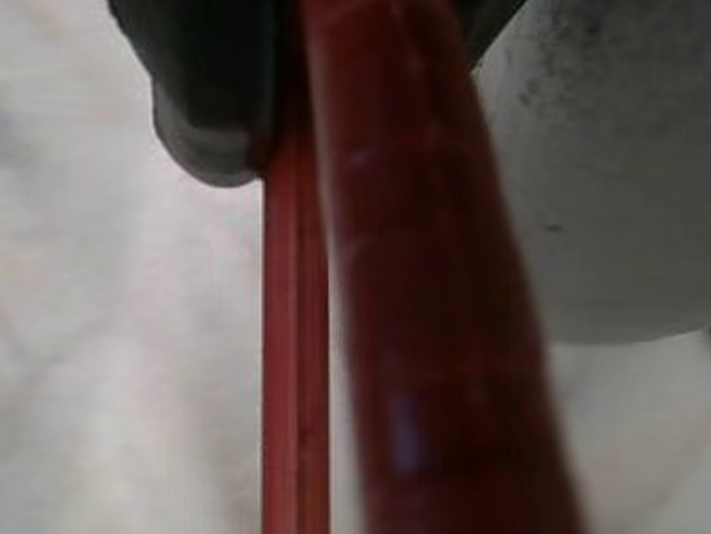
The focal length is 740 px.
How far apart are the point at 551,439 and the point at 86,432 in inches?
20.52

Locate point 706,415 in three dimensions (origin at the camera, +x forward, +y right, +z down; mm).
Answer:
(540, 238, 101)

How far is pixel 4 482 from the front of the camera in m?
0.51

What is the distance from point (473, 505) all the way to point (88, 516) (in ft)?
1.74

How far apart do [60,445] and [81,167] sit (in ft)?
0.67

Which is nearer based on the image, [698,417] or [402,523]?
[402,523]

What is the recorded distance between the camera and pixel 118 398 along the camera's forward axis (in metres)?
0.52

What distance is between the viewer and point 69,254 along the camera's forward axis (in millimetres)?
530

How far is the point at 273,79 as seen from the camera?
2.74 inches

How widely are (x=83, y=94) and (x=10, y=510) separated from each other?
311 mm

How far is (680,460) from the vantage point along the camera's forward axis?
535 mm

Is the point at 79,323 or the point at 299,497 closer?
the point at 299,497

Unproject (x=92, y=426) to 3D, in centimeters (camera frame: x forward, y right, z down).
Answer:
(51.6, -18.7, 11.4)

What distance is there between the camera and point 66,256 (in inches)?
20.85

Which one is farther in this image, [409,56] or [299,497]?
[299,497]

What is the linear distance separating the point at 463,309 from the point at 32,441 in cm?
53.7

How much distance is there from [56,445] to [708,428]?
45.3 centimetres

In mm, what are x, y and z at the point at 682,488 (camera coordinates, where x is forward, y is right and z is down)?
(533, 219, 149)

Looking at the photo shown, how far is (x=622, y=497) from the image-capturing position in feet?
1.74

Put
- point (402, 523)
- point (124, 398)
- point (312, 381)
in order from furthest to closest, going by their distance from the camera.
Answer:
point (124, 398) > point (312, 381) > point (402, 523)

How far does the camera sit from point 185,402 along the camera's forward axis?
51.9cm

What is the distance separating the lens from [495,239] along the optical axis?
51 millimetres

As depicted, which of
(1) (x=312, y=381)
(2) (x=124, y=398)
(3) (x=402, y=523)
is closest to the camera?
(3) (x=402, y=523)
